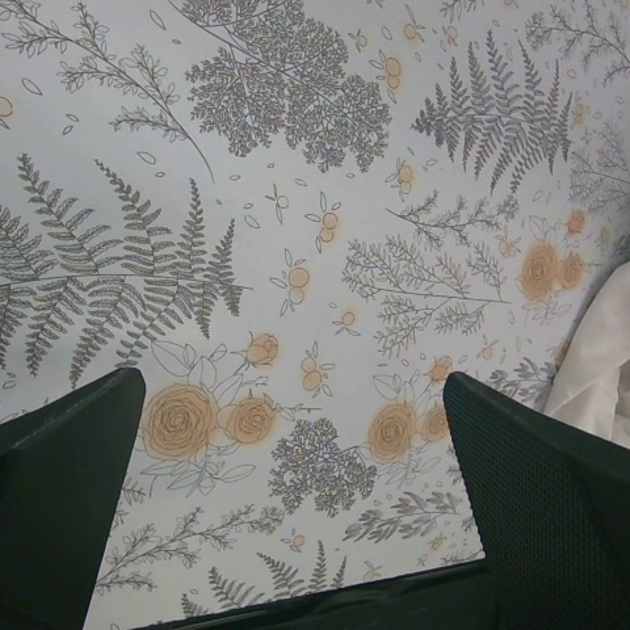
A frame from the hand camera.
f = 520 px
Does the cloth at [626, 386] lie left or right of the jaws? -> Right
